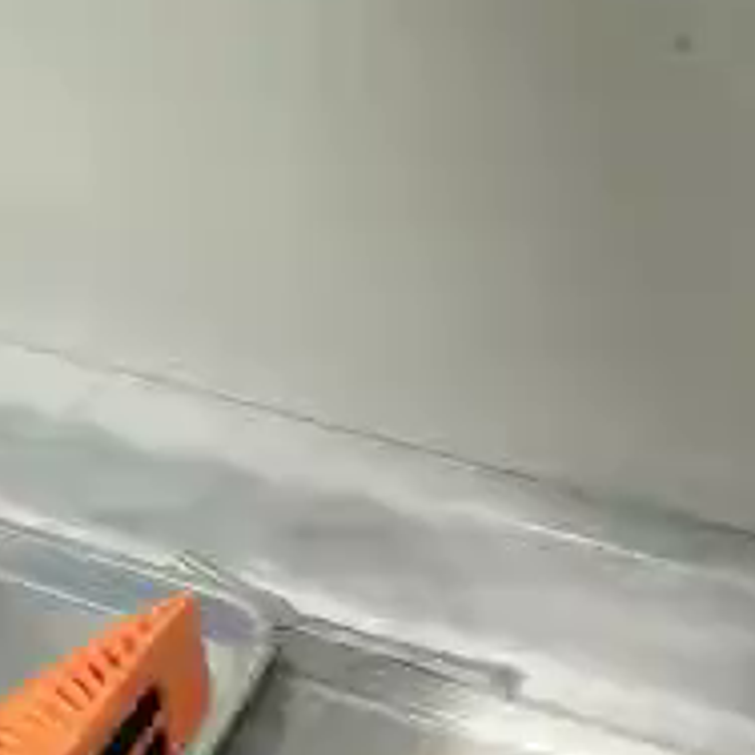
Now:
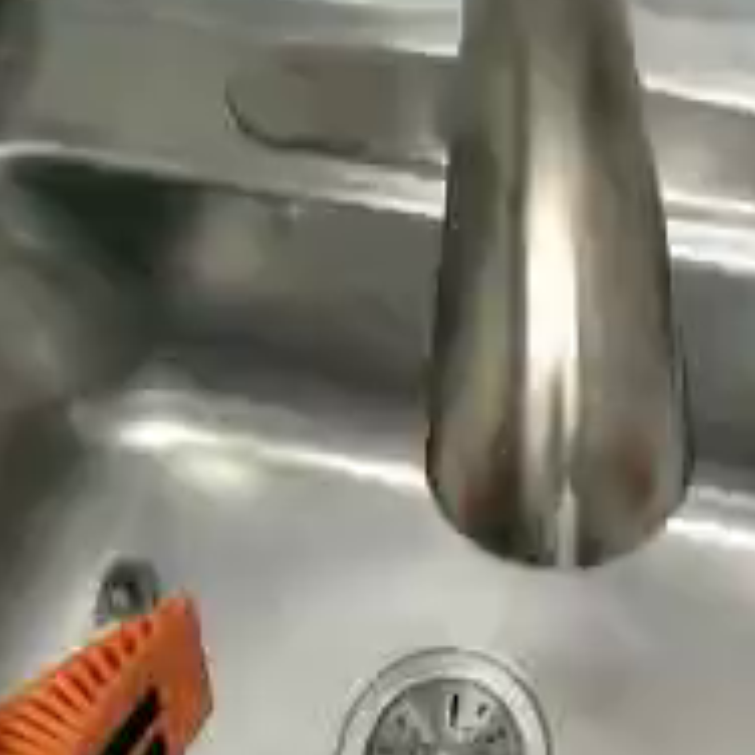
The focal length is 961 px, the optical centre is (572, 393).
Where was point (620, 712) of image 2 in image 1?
out of view
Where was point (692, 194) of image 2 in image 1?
out of view
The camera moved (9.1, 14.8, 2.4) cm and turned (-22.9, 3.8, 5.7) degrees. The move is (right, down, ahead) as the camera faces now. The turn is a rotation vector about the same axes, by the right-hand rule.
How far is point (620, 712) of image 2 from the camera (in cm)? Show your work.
In image 1: out of view, so can't triangulate
Depth by eye ≈ 52.6 cm
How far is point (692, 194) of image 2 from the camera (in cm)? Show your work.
In image 1: out of view, so can't triangulate
Depth by eye ≈ 40.3 cm
